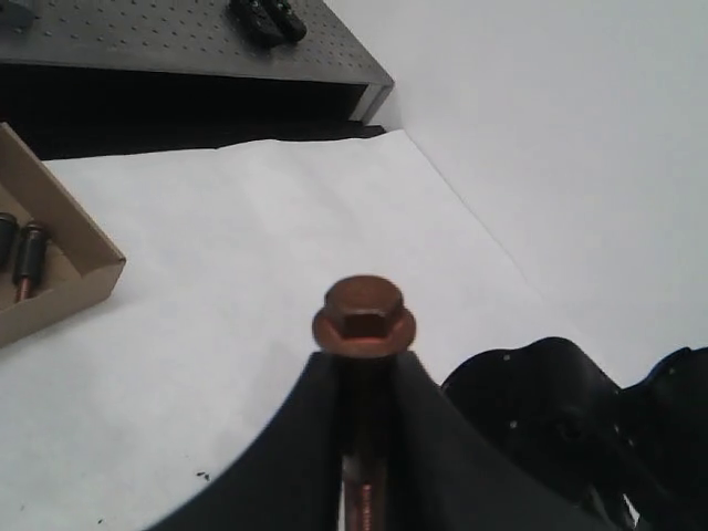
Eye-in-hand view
Can you tell how far the box at (66, 260) is from the camera? A rough figure will do.
Answer:
The camera is 43 centimeters from the box at (66, 260).
the depth at the point at (689, 204)? A rough figure will do.
Answer:
About 65 centimeters from the camera.
If I'm looking through this camera, how far away is the point at (466, 206)? A rough figure will do.
Answer:
The point at (466, 206) sits about 85 centimeters away.
depth check: the point at (75, 256) beyond the point at (570, 384)?
Answer:
yes
What is the depth value of the point at (198, 372)? A rough figure will do.
Answer:
Approximately 43 centimeters.
How far does the point at (21, 191) lie from the point of view of this shot? A rough figure will do.
Answer:
43 centimeters, roughly.
